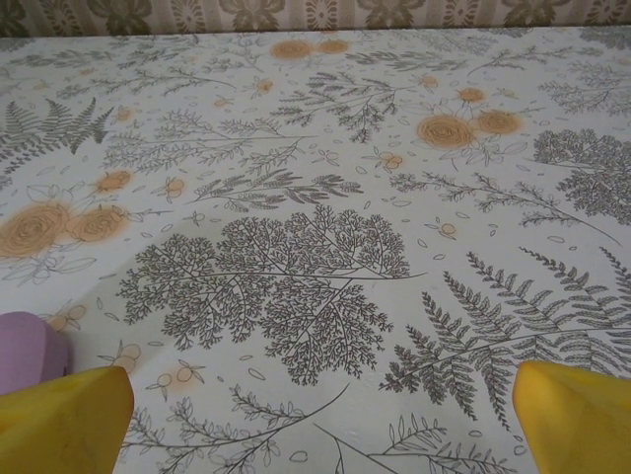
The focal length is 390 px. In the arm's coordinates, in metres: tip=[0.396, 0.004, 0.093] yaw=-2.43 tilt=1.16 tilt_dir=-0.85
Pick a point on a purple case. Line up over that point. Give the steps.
Purple case: at (34, 353)
Where the gripper would land: (331, 456)
Offset right in the image ~ -0.121 m
Offset up in the image ~ 0.036 m
Image right, in the arm's axes = (cos(yaw), sin(yaw)) = (cos(-2.43), sin(-2.43)) = (-0.757, -0.653)
Image up, in the arm's axes = (-sin(yaw), cos(yaw)) = (0.653, -0.757)
Move = offset right * image right + offset up * image up = -0.121 * (-0.757, -0.653) + 0.036 * (0.653, -0.757) = (0.115, 0.052) m
New position = tip + move = (0.396, 0.004) + (0.115, 0.052) = (0.511, 0.056) m
Length of the move = sqrt(0.115**2 + 0.052**2) = 0.126 m
Already lined up (within 0.02 m)? 0.126 >= 0.02, so no
